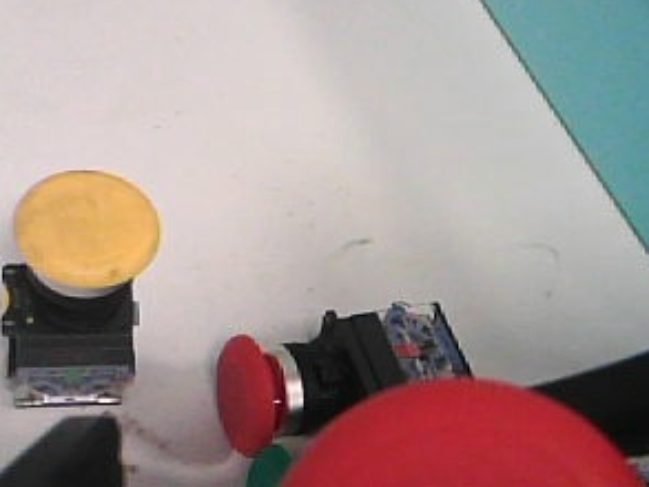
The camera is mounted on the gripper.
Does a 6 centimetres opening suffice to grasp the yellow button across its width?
yep
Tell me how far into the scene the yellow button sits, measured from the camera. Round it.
28 centimetres
